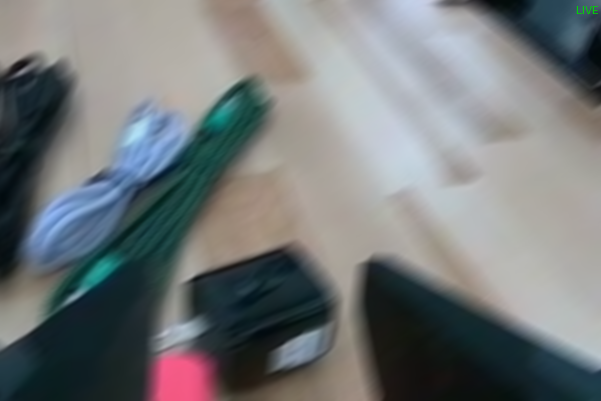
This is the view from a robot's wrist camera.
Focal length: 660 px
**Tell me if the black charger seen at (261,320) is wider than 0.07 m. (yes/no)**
No

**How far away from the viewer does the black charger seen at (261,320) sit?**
Approximately 0.202 m

